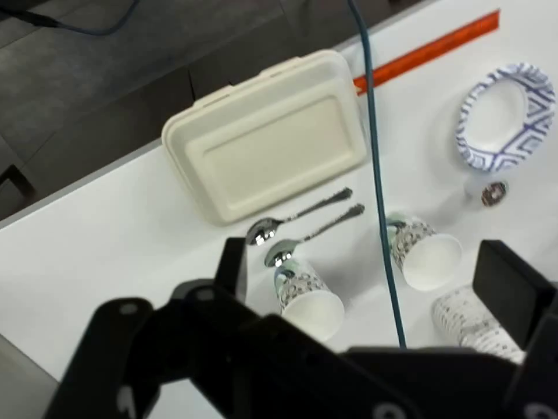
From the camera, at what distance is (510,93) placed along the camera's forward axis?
0.602 meters

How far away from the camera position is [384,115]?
579 mm

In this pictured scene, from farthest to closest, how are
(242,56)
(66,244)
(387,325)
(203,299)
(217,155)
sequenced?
(242,56), (387,325), (66,244), (217,155), (203,299)

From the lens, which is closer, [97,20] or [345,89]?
[345,89]

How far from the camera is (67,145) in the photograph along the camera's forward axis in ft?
2.978

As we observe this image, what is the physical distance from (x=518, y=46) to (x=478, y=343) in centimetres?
43.6

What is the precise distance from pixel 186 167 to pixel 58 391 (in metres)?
0.421

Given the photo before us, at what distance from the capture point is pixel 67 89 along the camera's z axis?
1.275 metres

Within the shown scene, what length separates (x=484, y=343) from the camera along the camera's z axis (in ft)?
2.148

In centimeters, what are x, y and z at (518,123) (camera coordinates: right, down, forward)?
(35.1, -12.6, 62.6)

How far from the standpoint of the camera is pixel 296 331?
0.093m

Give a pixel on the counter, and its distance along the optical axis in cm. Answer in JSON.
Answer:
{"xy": [108, 245], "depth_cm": 57.1}

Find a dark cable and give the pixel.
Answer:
[374, 139]

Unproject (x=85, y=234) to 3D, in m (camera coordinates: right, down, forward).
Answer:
(-0.253, 0.033, 0.558)

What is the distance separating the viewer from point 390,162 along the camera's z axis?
61.3 centimetres

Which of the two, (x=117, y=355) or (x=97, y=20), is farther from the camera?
(x=97, y=20)

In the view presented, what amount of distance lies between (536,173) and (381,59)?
13.57 inches

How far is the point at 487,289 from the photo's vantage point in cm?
15.1

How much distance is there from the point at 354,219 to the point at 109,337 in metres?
0.567
